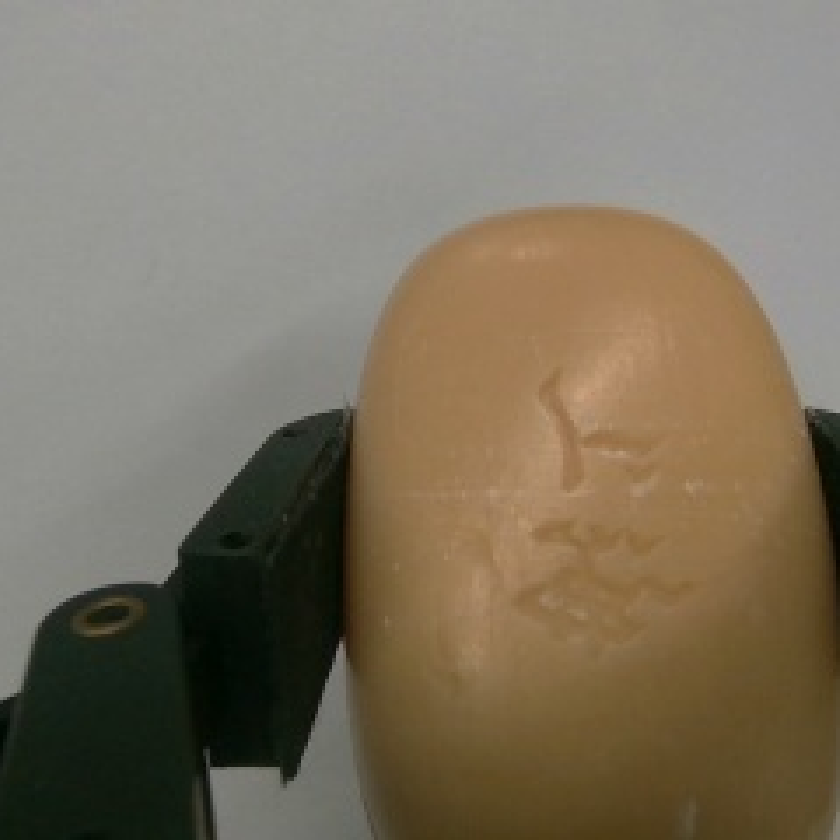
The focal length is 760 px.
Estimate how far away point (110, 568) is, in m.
0.153
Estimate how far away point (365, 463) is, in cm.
8.7
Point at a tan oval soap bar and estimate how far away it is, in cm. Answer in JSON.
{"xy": [596, 628], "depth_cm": 7.3}
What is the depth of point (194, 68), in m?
0.218
